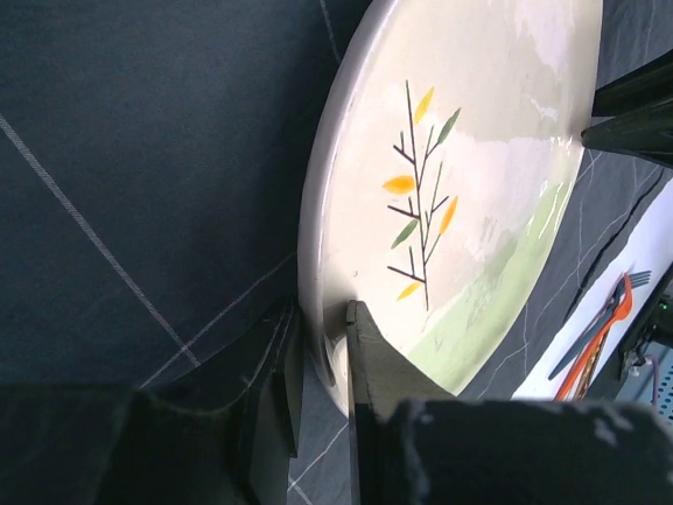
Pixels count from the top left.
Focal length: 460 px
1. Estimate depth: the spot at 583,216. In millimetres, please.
320 mm
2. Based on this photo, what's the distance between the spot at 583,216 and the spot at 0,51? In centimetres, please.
33.4 cm
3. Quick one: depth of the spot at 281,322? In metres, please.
0.114 m
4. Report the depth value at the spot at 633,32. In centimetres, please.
27.8 cm
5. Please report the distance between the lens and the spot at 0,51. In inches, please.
3.3 in
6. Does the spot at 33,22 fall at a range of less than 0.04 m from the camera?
no
